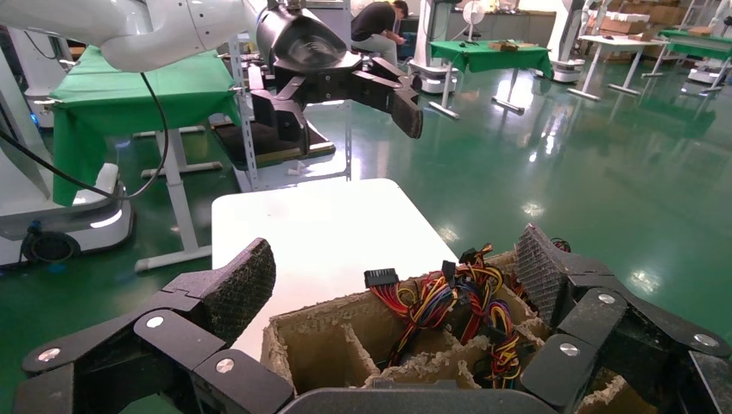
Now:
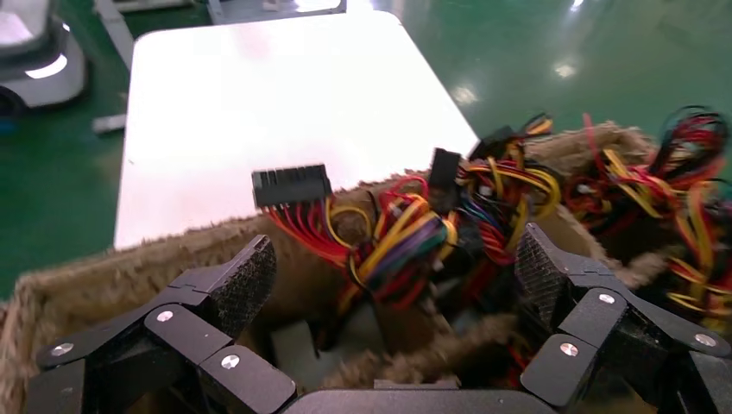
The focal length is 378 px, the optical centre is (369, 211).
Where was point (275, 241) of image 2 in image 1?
[371, 305]
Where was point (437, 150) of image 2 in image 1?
[444, 261]
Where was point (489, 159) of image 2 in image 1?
[468, 263]
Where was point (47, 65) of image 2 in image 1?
[108, 218]
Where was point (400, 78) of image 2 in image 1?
[403, 224]
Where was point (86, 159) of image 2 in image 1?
[125, 295]
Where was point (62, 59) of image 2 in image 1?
[119, 213]
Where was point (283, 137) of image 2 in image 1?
[325, 266]
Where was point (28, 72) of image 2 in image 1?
[92, 224]
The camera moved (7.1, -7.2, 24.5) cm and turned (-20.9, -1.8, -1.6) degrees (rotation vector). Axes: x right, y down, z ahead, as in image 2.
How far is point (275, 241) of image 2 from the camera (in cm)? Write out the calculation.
In image 1: (371, 305)
Lens distortion: small
With the camera's turn undone = (371, 305) rotated by (20.9, 1.8, 1.6) degrees = (382, 165)
Disparity in x = 382 - 275 = 107 px
Pixels from centre = 382 - 369 = 13 px
Depth = (focal length · move right - pixels from centre · move ahead) / disparity = (378 · 7.1 - 13 · 24.5) / 107 = (2683.8 - 318.5) / 107 = 2365.3 / 107 = 22.1 cm
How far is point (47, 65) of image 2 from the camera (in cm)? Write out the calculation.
In image 1: (108, 218)
Lens distortion: small
With the camera's turn undone = (108, 218) rotated by (20.9, 1.8, 1.6) degrees = (111, 68)
Disparity in x = 111 - 47 = 64 px
Pixels from centre = 111 - 369 = -258 px
Depth = (focal length · move right - pixels from centre · move ahead) / disparity = (378 · 7.1 - (-258) · 24.5) / 64 = (2683.8 - (-6321)) / 64 = 9004.8 / 64 = 140.7 cm
